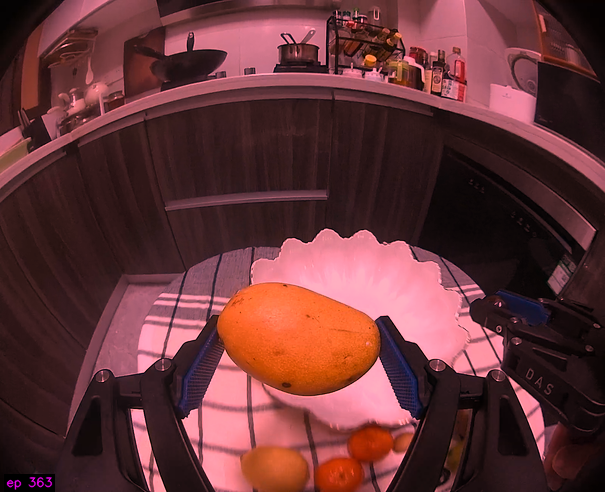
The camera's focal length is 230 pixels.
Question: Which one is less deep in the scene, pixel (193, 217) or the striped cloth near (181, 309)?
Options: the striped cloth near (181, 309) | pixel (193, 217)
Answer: the striped cloth near (181, 309)

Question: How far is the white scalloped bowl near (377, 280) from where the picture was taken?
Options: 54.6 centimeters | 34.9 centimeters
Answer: 34.9 centimeters

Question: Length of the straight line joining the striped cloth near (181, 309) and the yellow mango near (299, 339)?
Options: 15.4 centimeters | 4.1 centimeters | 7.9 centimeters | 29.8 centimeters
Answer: 29.8 centimeters

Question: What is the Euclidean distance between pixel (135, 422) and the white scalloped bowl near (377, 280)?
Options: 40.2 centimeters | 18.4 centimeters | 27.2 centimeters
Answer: 40.2 centimeters

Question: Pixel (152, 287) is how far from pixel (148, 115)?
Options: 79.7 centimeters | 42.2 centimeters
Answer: 79.7 centimeters

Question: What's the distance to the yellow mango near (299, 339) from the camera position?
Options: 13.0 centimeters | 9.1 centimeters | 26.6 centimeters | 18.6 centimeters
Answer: 9.1 centimeters

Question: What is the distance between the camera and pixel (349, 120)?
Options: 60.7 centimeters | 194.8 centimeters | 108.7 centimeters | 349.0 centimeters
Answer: 60.7 centimeters

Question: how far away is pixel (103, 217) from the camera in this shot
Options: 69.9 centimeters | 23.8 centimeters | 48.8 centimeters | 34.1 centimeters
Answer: 69.9 centimeters

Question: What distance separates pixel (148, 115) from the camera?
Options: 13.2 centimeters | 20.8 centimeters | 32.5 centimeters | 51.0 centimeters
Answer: 51.0 centimeters

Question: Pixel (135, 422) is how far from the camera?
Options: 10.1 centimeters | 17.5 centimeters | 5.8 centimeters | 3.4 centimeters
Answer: 17.5 centimeters

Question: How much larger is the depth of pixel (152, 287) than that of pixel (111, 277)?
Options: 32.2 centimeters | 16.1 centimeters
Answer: 16.1 centimeters

